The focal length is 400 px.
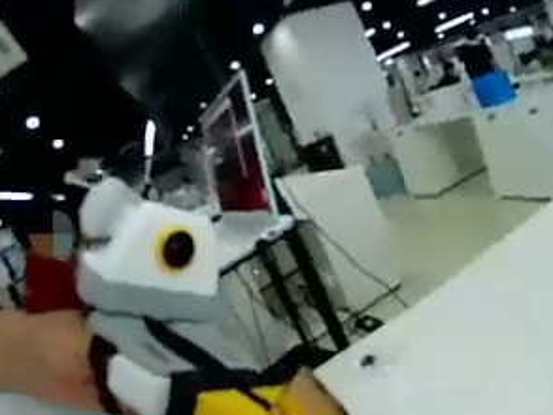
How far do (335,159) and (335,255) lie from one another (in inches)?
111.13

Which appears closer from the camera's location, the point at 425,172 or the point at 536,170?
the point at 536,170

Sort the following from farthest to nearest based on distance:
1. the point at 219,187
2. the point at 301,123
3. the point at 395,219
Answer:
1. the point at 301,123
2. the point at 395,219
3. the point at 219,187

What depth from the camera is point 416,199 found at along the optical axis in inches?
149.43

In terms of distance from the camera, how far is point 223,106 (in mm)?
690

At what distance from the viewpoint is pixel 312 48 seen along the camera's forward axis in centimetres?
445.8

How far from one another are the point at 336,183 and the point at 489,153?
4.828ft

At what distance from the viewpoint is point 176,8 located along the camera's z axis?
51.2 cm

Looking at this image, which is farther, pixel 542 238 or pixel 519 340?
pixel 542 238

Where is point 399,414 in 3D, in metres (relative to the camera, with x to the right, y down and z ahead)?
(0.127, 0.217, 0.362)

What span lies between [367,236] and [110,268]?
199.2 cm

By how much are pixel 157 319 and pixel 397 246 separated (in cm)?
279.5

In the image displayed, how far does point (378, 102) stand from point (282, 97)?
138.6cm

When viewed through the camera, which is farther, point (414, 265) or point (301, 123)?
point (301, 123)

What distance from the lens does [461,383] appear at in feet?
1.181

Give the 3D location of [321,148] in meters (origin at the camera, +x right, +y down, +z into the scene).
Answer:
(0.541, -0.730, 4.771)

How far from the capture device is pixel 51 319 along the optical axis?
0.220 metres

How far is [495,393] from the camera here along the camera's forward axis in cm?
32.0

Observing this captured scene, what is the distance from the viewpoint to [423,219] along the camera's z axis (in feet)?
10.247

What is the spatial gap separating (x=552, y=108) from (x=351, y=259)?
5.419 feet

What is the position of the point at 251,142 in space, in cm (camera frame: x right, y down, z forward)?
(-3.8, -10.1, 60.6)

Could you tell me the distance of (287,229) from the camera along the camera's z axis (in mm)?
613

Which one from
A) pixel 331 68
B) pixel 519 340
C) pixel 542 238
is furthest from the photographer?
pixel 331 68
